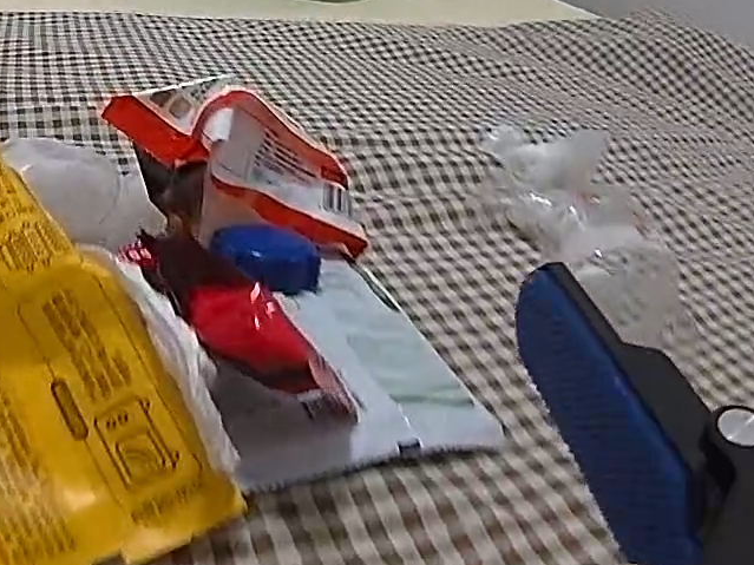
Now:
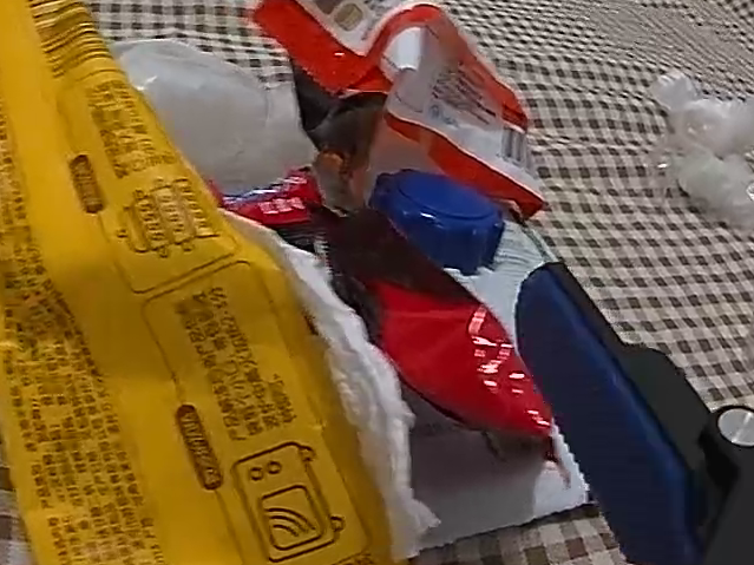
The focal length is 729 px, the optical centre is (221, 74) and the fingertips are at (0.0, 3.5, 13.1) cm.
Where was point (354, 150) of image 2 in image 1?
[190, 210]
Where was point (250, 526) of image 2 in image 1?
[111, 463]
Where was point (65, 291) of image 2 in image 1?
out of view
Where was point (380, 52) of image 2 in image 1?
[201, 130]
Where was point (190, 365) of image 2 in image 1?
[57, 350]
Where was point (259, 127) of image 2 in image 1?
[115, 200]
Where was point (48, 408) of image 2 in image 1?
out of view
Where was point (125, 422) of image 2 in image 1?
[14, 396]
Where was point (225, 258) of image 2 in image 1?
[73, 269]
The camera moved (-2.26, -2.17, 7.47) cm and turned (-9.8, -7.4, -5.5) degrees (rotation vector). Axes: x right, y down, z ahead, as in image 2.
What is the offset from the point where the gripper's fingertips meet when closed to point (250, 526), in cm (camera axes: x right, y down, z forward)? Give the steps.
In image 1: (111, 463)
Lens distortion: significant, but it mostly cancels in the depth
With the camera's turn undone = (111, 463) rotated by (9.8, 7.4, 5.5) degrees = (182, 304)
Disparity in y = 304 - 526 = -222 px
Pixels from centre = 304 - 74 = 230 px
Depth = (focal length * move down - pixels from centre * move ahead) / disparity = (729 * (-2.17) - 230 * 7.47) / (-222) = (-1581.93 - 1718.1) / (-222) = -3300.03 / (-222) = 14.9 cm
Right of the camera ≈ 0.7 cm
Down from the camera ≈ 10.8 cm
Offset = (right, down, depth) - fingertips = (0.7, 10.8, 14.9) - (0.0, 3.5, 13.1) = (0.7, 7.3, 1.8) cm
Is that point where the fingertips would close? no
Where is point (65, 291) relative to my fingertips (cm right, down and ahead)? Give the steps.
In image 1: out of view, so can't triangulate
Estimated depth ≈ 16.1 cm
Right of the camera ≈ -3.6 cm
Down from the camera ≈ 5.0 cm
Offset = (right, down, depth) - fingertips = (-3.6, 5.0, 16.1) - (0.0, 3.5, 13.1) = (-3.6, 1.5, 3.0) cm
Is that point where the fingertips would close? no
